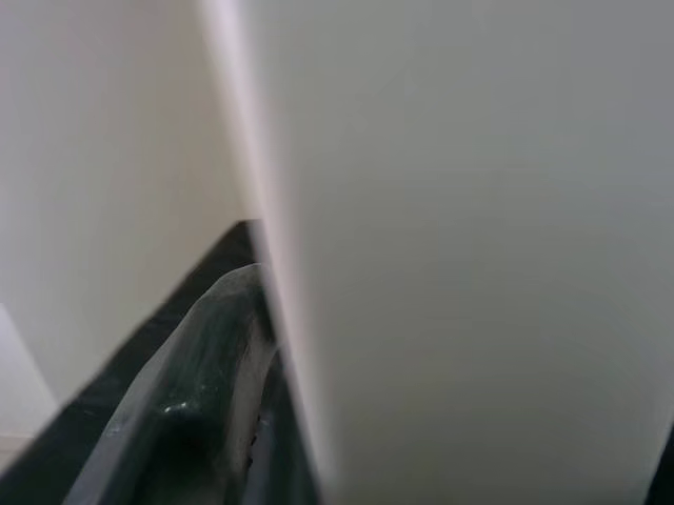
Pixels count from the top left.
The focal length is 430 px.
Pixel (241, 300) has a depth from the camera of 0.071m.
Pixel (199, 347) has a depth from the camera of 0.063m.
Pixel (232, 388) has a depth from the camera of 0.063m.
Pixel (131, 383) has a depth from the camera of 0.058m.
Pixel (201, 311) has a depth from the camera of 0.068m.
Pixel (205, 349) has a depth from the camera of 0.063m.
